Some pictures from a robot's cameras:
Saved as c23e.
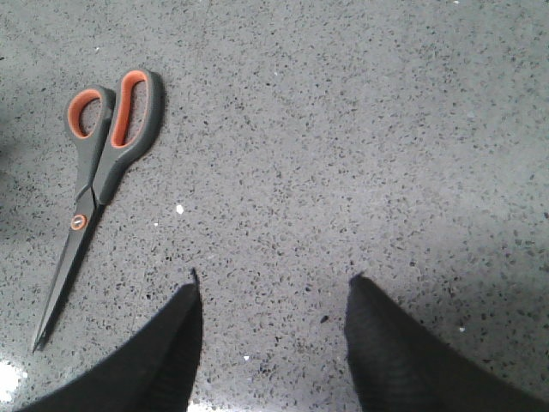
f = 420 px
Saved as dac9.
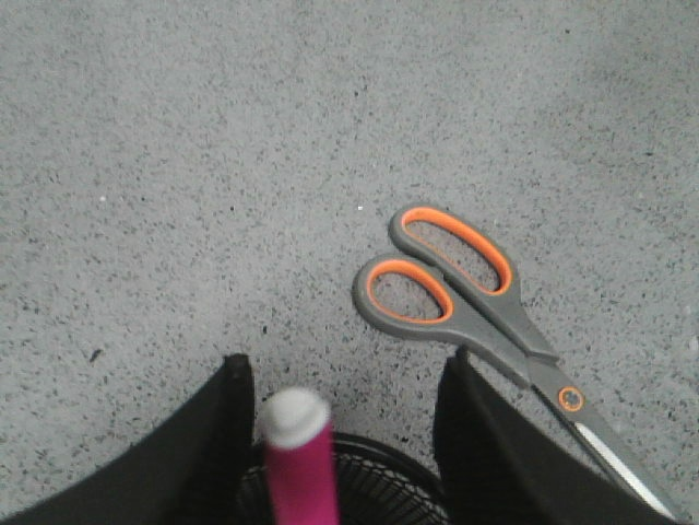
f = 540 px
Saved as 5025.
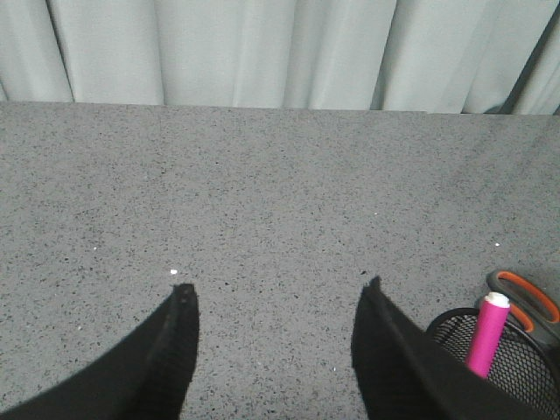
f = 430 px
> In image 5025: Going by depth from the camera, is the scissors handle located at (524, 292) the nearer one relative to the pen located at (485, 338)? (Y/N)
N
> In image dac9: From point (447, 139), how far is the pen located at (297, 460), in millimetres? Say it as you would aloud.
two hundred fifty-six millimetres
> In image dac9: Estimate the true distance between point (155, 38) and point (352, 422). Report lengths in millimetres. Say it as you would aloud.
two hundred seventy-nine millimetres
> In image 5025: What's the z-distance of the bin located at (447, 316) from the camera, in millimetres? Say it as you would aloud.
two hundred eighty-nine millimetres
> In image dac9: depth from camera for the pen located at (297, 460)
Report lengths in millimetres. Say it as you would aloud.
one hundred twenty millimetres
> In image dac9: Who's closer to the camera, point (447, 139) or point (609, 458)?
point (609, 458)
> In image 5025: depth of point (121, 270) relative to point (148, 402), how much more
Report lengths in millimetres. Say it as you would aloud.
three hundred eight millimetres
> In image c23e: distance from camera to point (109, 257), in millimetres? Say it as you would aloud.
two hundred seventy-one millimetres
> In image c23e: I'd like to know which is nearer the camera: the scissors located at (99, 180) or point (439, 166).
point (439, 166)
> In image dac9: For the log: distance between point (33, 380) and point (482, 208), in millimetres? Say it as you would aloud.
two hundred thirty-eight millimetres
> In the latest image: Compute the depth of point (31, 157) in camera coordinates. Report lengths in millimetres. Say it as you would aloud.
four hundred fifty-two millimetres
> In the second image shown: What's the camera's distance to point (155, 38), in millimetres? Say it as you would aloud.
three hundred fifty-nine millimetres
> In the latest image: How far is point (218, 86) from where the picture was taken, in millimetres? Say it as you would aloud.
five hundred sixty millimetres
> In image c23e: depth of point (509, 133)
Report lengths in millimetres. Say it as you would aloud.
two hundred twenty-eight millimetres
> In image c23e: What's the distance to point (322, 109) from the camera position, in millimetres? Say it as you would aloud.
two hundred sixty-seven millimetres
